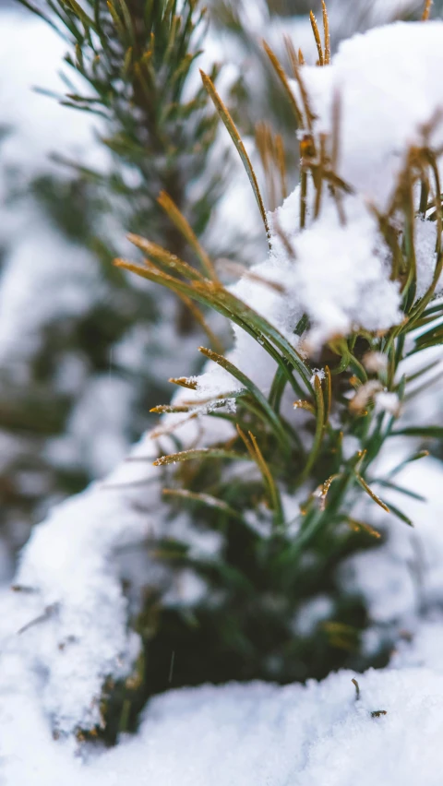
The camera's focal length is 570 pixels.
### How far is it from pixel column 354, row 225 over to the yellow-tipped pine needle near column 237, row 143, in meters? Format: JSON
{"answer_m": 0.026}

### Between pixel column 382, row 288 and pixel column 366, row 302, how far is it, in meters? Format: JSON
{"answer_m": 0.004}

### how far away is the yellow-tipped pine needle near column 237, row 143 from the camera in this shot
(in meters) Format: JSON
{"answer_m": 0.104}

### please estimate depth for pixel column 354, row 225
(in meters) Format: JSON
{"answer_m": 0.103}

### please estimate depth for pixel column 397, row 139
(in meters) Format: JSON
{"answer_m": 0.100}

